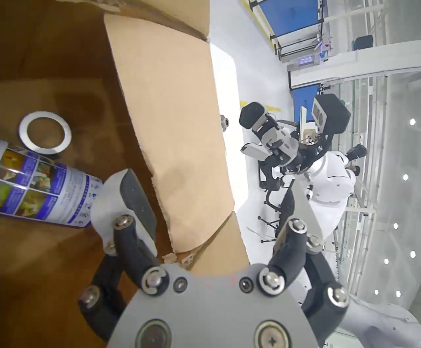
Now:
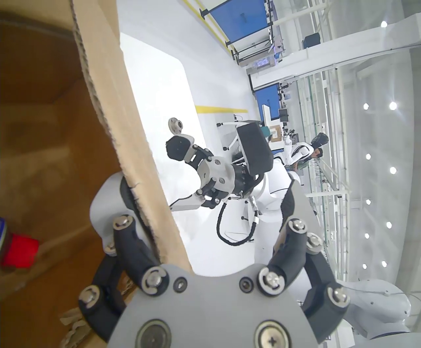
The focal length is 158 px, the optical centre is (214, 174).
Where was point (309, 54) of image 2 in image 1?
[359, 57]
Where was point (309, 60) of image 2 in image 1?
[358, 63]
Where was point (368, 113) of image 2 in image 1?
[414, 130]
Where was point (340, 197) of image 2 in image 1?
[367, 215]
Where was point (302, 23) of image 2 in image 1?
[355, 23]
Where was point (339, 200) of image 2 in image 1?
[364, 219]
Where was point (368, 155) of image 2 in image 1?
[405, 176]
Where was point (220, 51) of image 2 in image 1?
[264, 45]
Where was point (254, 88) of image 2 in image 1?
[293, 86]
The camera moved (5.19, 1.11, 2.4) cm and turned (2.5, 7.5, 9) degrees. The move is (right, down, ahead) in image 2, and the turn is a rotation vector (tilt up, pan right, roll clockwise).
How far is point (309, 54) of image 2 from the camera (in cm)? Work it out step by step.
In image 1: (359, 57)
Lens distortion: too large to triangulate
Depth by eye ≈ 471.7 cm
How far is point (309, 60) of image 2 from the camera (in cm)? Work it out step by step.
In image 1: (358, 63)
Lens distortion: too large to triangulate
Depth by eye ≈ 477.9 cm
